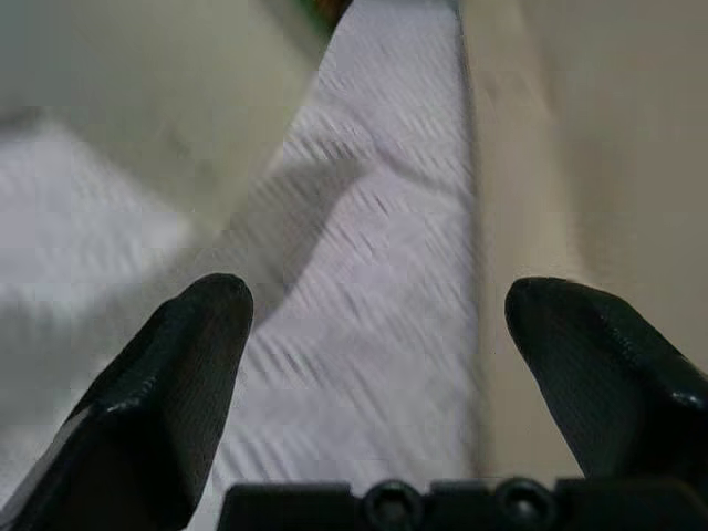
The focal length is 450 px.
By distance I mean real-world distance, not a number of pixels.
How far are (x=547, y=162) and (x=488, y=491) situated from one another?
0.285 meters

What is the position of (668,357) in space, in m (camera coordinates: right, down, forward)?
(0.045, 0.014, 0.064)

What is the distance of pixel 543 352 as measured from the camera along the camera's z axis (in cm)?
8.9

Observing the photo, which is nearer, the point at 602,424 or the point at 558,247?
the point at 602,424

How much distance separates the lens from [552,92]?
322 mm

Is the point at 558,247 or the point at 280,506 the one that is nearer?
the point at 280,506

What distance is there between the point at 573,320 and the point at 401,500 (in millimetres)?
44

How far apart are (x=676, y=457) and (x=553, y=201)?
0.240 metres

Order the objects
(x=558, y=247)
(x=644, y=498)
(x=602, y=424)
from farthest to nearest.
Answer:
(x=558, y=247)
(x=602, y=424)
(x=644, y=498)

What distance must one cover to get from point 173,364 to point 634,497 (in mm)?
60

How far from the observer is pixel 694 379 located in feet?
0.197

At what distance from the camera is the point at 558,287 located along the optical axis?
89 mm

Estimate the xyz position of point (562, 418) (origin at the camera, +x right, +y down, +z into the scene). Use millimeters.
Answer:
(39, 29, 82)

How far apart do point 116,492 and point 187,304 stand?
3.2 centimetres

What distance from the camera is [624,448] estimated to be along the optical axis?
0.214 feet

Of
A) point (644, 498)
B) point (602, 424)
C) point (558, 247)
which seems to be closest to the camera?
point (644, 498)

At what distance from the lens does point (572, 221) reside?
25.0 cm

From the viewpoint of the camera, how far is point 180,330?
72mm

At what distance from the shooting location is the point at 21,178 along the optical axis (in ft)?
1.321

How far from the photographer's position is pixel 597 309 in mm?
76

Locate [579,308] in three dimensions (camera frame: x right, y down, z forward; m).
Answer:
(0.040, 0.008, 0.079)
